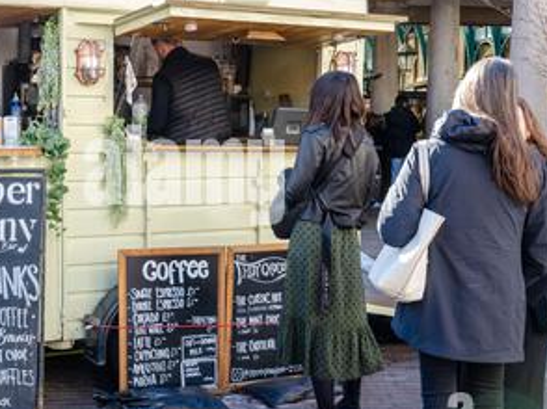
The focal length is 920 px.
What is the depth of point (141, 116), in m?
6.047
